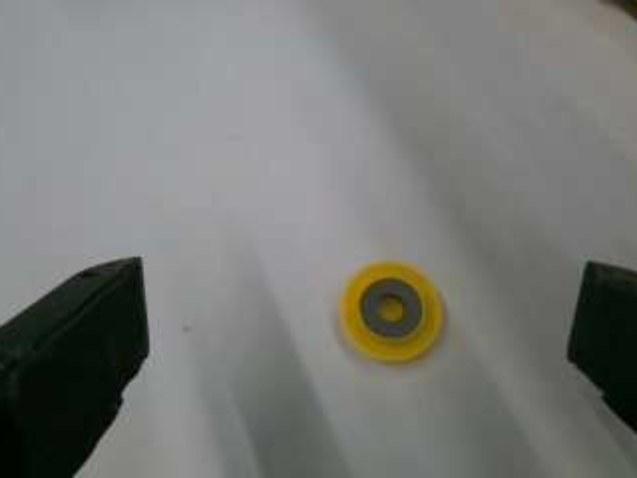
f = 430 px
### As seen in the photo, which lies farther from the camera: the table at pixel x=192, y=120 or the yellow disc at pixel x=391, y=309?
table

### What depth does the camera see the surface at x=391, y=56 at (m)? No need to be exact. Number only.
0.18

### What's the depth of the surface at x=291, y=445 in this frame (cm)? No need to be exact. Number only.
12

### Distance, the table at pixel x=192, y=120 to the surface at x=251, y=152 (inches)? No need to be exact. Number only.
1

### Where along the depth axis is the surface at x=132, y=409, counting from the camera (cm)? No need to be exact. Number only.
13

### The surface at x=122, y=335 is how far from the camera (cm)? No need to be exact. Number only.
8

